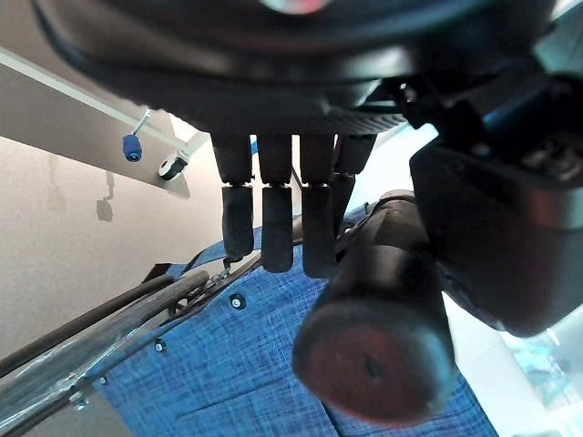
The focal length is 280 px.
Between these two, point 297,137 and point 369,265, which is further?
point 297,137

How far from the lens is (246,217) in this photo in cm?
13.3

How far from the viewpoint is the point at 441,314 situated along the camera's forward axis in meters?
0.06

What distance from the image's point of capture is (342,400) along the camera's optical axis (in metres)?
0.06

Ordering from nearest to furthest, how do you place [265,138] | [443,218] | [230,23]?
[230,23], [443,218], [265,138]

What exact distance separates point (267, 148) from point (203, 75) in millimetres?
68

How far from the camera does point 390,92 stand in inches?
2.47

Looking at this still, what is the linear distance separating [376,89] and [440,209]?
3.1 centimetres

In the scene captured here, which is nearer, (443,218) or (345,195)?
(443,218)

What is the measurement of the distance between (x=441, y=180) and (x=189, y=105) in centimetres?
5.9

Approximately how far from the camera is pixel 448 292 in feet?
0.26

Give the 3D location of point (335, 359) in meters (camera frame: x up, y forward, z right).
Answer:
(-0.029, 0.061, 0.007)

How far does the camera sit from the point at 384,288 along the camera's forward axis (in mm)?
63

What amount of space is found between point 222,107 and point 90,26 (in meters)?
0.03

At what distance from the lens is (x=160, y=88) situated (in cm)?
5.7

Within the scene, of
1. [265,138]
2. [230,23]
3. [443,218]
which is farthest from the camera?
[265,138]

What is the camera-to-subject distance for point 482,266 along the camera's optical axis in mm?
64

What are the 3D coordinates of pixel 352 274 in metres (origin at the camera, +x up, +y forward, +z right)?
(-0.012, 0.072, 0.013)

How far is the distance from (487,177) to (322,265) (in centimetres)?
7.7

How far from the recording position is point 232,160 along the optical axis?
0.391 feet

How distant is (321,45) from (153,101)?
3.9cm

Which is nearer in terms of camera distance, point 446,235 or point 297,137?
point 446,235

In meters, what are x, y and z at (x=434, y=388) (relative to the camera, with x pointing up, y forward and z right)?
(-0.031, 0.053, 0.025)
